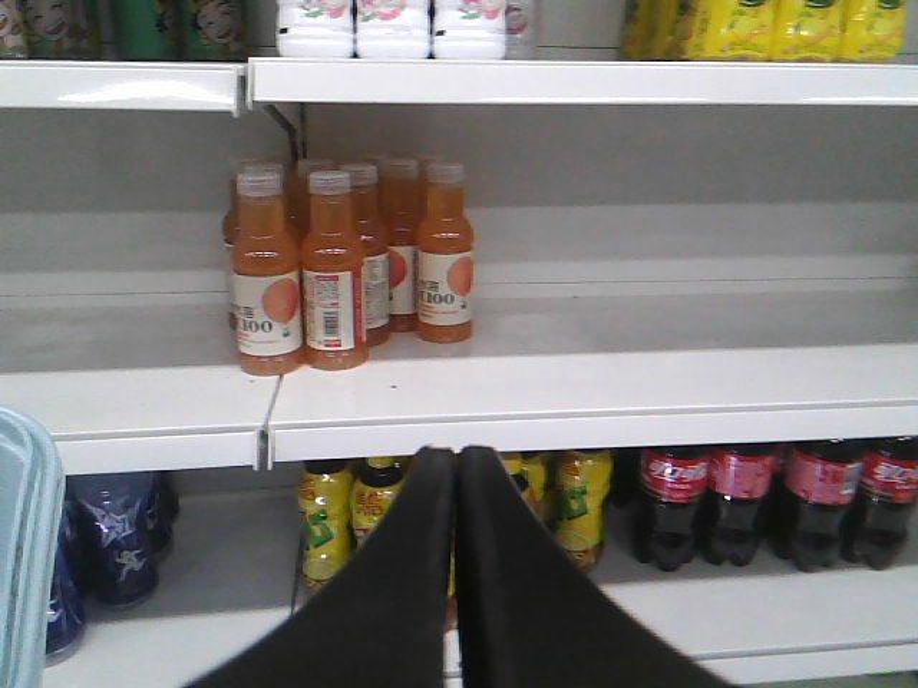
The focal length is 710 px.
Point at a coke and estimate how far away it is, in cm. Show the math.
Position in the image: (674, 472)
Endpoints: (638, 505), (695, 510)
Apparent span = √((695 − 638)² + (510 − 505)²) = 57 px
Real span ≈ 6.6 cm
Depth = focal length × real span ÷ apparent span = 710 × 6.6 ÷ 57 = 82.2 cm
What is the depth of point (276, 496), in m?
1.019
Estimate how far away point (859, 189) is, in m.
0.957
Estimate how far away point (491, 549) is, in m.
0.084
